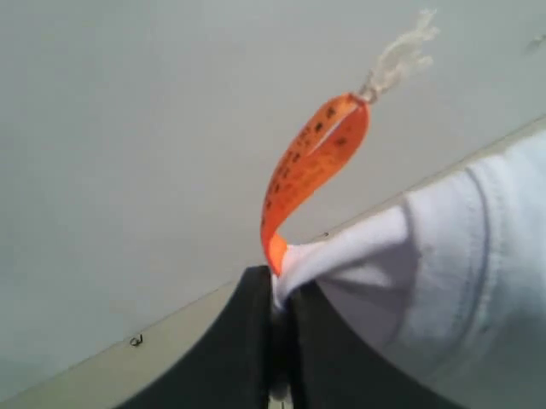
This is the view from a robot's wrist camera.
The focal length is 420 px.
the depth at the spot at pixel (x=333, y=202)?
Estimated at 26.9 in.
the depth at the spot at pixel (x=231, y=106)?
Estimated at 20.2 in.
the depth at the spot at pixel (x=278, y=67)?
Estimated at 19.0 in.
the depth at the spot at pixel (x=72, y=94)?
Estimated at 19.0 in.
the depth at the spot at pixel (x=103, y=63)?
Estimated at 18.1 in.
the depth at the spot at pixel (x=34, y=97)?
Estimated at 19.0 in.
